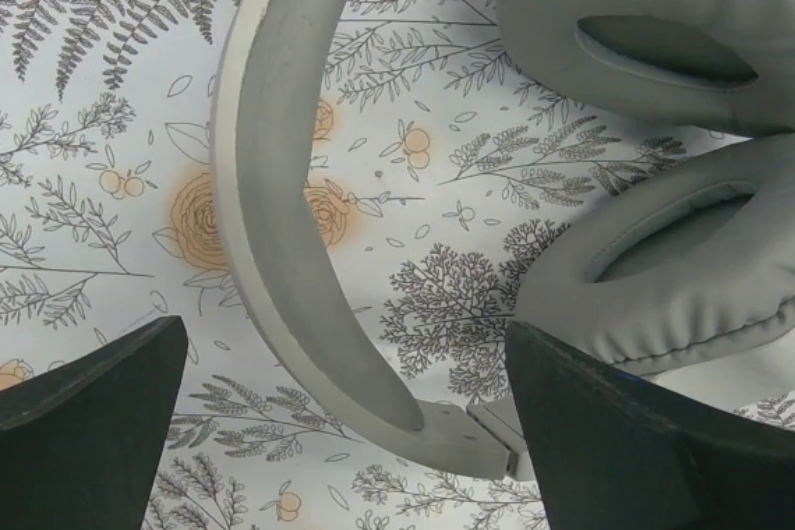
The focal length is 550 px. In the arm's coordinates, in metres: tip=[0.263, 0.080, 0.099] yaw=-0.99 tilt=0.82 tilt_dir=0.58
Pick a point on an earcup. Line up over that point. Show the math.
Earcup: pixel (674, 24)
Going straight down, the gripper lands at: (346, 296)
Error right in the image ≈ 0.095 m
Error up in the image ≈ 0.088 m
Image right, in the arm's axes = (cos(yaw), sin(yaw)) = (cos(-0.99), sin(-0.99)) = (0.549, -0.836)
Image up, in the arm's axes = (-sin(yaw), cos(yaw)) = (0.836, 0.549)
Move = error right × image right + error up × image up = 0.095 × (0.549, -0.836) + 0.088 × (0.836, 0.549) = (0.126, -0.031) m
Goal = tip + move = (0.263, 0.080) + (0.126, -0.031) = (0.389, 0.049) m
Length of the move = √(0.126² + (-0.031)²) = 0.130 m
Lined up already (within 0.02 m)? 0.130 ≥ 0.02, so no
